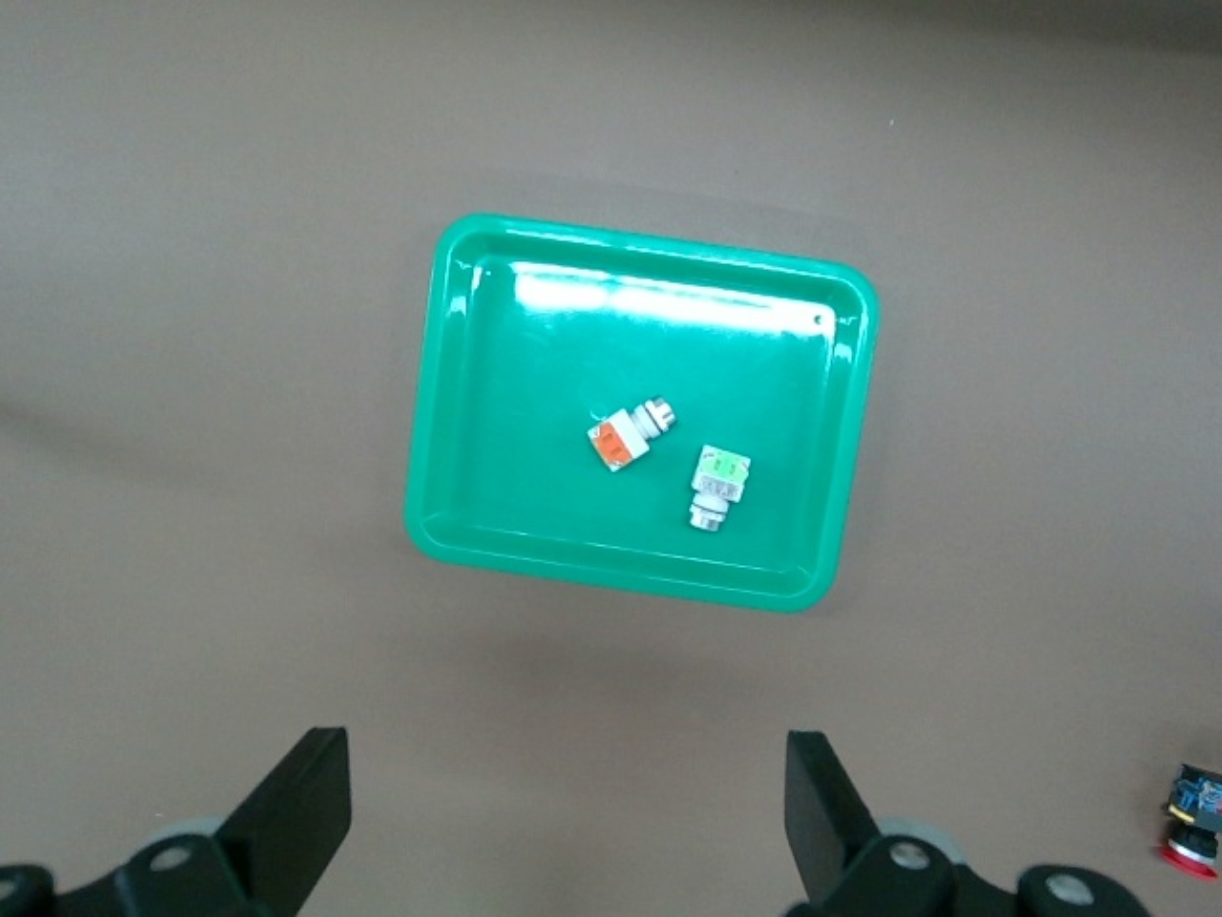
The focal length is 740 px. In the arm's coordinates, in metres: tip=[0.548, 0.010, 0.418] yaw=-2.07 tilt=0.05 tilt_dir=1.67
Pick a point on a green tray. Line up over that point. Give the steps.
Green tray: pixel (558, 325)
Going straight down, the gripper lands at: (626, 483)
Error right in the image: about -0.051 m
Error up in the image: about 0.124 m
Image right, in the arm's axes = (cos(yaw), sin(yaw)) = (cos(-2.07), sin(-2.07)) = (-0.479, -0.878)
Image up, in the arm's axes = (-sin(yaw), cos(yaw)) = (0.878, -0.479)
Move = error right * image right + error up * image up = -0.051 * (-0.479, -0.878) + 0.124 * (0.878, -0.479) = (0.133, -0.015) m
New position = tip + move = (0.548, 0.010) + (0.133, -0.015) = (0.681, -0.005) m
Distance to move = sqrt(0.133^2 + (-0.015)^2) = 0.134 m
Lined up already (within 0.02 m)? 0.134 >= 0.02, so no
